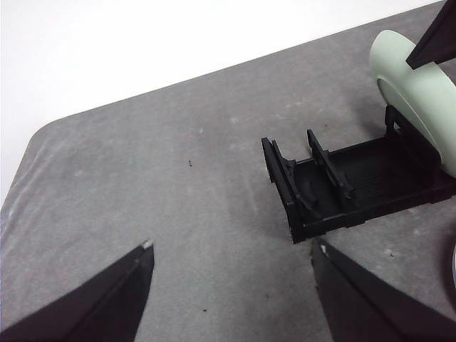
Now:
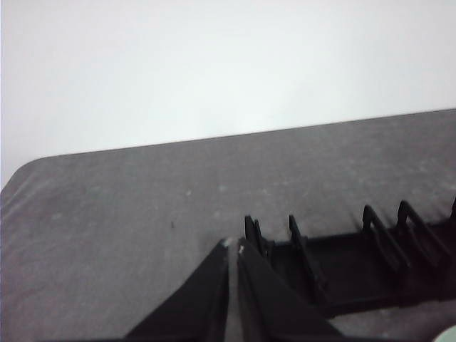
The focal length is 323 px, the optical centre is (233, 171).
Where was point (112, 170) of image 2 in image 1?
[122, 121]
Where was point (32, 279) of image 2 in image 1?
[68, 233]
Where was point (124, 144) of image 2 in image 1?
[128, 94]
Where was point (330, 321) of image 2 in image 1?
[358, 226]
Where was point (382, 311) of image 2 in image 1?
[411, 210]
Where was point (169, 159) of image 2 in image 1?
[175, 101]
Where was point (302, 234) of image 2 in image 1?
[323, 148]
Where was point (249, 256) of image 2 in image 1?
on the gripper
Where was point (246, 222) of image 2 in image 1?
[264, 143]
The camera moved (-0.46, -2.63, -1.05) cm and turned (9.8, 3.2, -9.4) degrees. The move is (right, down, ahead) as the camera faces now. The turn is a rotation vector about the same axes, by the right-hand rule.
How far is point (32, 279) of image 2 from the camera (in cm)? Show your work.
Same point in image 1: (68, 233)
Lens distortion: small
With the camera's turn undone = (68, 233) rotated by (-9.8, -3.2, 9.4) degrees = (24, 263)
Parallax in y = 263 - 279 = -16 px
Pixels from centre = 263 - 171 = 92 px
Depth = (focal length · move down - pixels from centre · move ahead) / parallax = (323 · (-2.63) - 92 · (-1.05)) / (-16) = (-849.49 - (-96.6)) / (-16) = -752.89 / (-16) = 47.1 cm
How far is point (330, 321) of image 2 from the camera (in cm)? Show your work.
Same point in image 1: (358, 226)
Lens distortion: small
With the camera's turn undone = (358, 226) rotated by (-9.8, -3.2, 9.4) degrees = (328, 303)
Parallax in y = 303 - 321 = -18 px
Pixels from centre = 303 - 171 = 132 px
Depth = (focal length · move down - pixels from centre · move ahead) / parallax = (323 · (-2.63) - 132 · (-1.05)) / (-18) = (-849.49 - (-138.6)) / (-18) = -710.89 / (-18) = 39.5 cm
